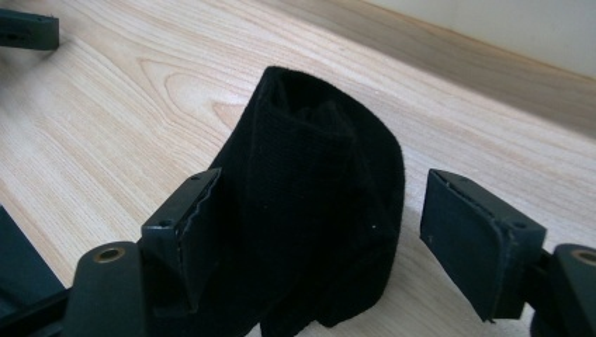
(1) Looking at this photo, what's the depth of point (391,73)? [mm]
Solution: Roughly 151mm.
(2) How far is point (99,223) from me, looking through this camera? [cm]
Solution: Close to 17.2cm.
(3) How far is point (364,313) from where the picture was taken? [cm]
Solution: Estimated at 12.4cm.
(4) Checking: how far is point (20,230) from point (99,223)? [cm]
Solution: 6.9cm
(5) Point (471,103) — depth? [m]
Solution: Maybe 0.137m.
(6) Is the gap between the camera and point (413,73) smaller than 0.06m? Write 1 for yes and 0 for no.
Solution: 0
